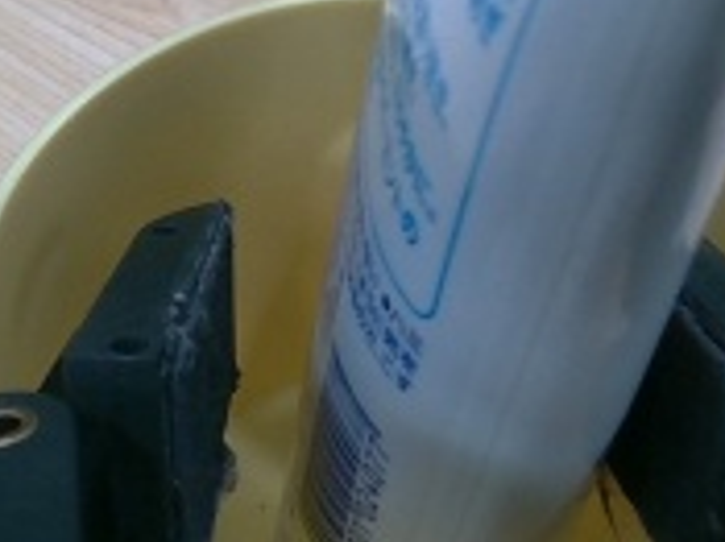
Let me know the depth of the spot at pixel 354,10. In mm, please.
The camera is 98 millimeters from the spot at pixel 354,10.
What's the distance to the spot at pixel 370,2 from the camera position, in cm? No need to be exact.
It's about 10 centimeters away.
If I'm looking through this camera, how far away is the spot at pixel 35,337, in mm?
87 millimeters.
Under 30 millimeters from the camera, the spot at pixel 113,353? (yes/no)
No
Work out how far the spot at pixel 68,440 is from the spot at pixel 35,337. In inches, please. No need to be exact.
Approximately 1 inch.
